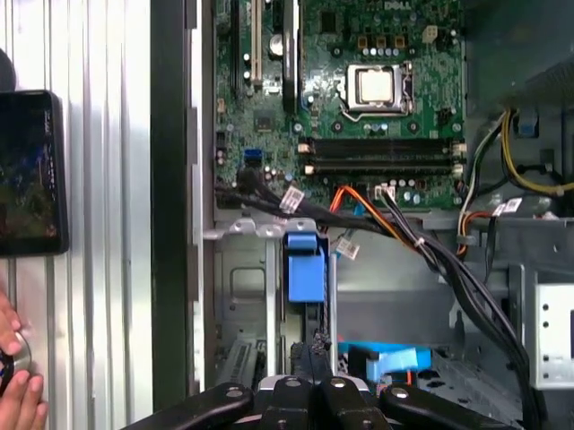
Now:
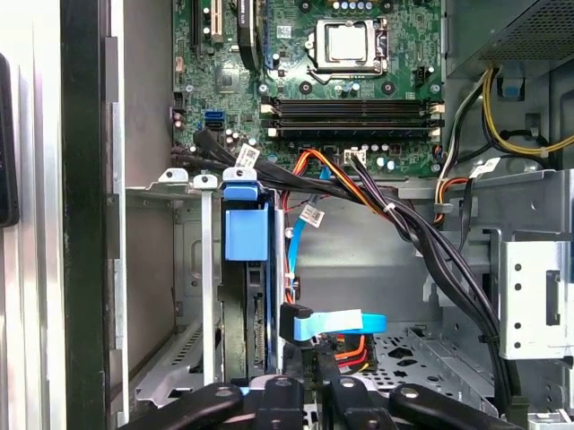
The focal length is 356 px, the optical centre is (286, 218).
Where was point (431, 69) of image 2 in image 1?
[454, 111]
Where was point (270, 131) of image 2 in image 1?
[307, 168]
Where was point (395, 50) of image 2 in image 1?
[420, 92]
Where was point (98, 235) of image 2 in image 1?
[182, 281]
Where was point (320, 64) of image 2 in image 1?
[351, 105]
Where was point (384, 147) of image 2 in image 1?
[410, 182]
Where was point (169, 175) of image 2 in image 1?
[238, 225]
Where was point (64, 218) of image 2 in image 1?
[152, 266]
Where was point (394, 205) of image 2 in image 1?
[423, 240]
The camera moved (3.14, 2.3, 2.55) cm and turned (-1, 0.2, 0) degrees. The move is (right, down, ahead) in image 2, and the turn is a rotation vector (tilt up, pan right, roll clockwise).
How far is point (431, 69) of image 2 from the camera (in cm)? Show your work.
Same point in image 1: (454, 111)
Lens distortion: small
Corrected for the turn = (454, 111) rotated by (1, -0.2, 0) degrees = (453, 104)
Shift in y = 104 - 69 = 35 px
Pixels from centre = 104 - 218 = -114 px
Depth = (focal length · move down - pixels from centre · move ahead) / shift = (356 · 2.3 - (-114) · 2.55) / 35 = (818.8 - (-290.7)) / 35 = 1109.5 / 35 = 31.7 cm
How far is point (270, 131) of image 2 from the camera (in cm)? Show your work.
Same point in image 1: (307, 168)
Lens distortion: small
Corrected for the turn = (307, 168) rotated by (1, -0.2, 0) degrees = (306, 162)
Shift in x = 306 - 270 = 36 px
Pixels from centre = 306 - 286 = 20 px
Depth = (focal length · move right - pixels from centre · move ahead) / shift = (356 · 3.14 - 20 · 2.55) / 36 = (1117.84 - 51) / 36 = 1066.84 / 36 = 29.6 cm
